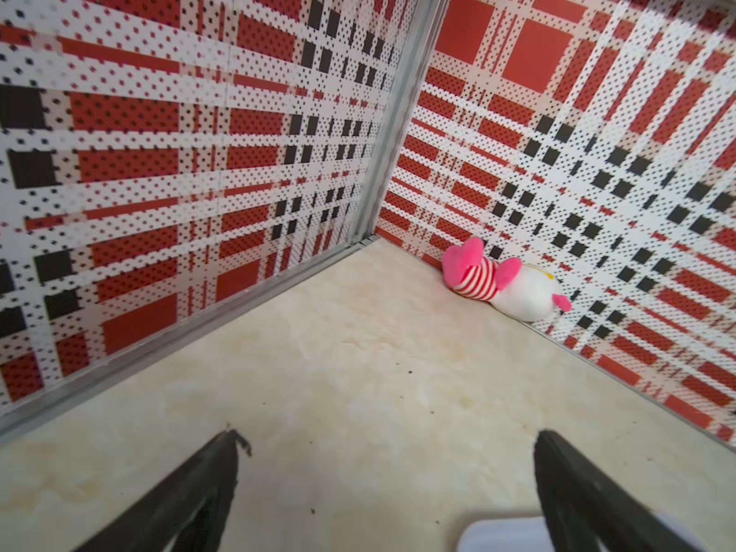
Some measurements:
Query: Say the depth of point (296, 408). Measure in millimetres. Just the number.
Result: 276
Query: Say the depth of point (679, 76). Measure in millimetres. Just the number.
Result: 364
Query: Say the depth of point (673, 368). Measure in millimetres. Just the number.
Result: 484
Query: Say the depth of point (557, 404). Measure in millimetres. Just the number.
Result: 383
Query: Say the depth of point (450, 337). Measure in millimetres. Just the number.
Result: 423
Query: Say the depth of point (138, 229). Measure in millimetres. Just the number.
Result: 275
